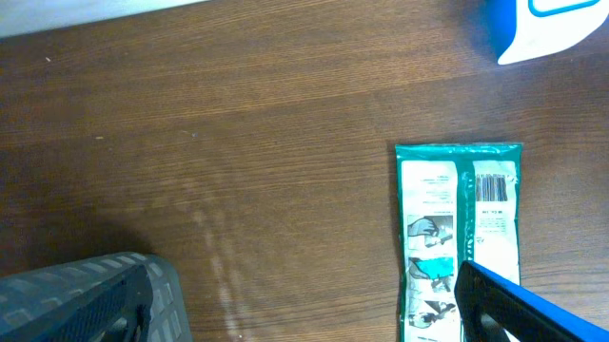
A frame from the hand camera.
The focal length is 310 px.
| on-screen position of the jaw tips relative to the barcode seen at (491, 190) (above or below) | Below |
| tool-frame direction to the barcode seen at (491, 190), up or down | Down |
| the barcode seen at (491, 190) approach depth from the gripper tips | 0.231 meters |
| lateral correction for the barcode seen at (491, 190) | Right |
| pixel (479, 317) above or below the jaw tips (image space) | Below |
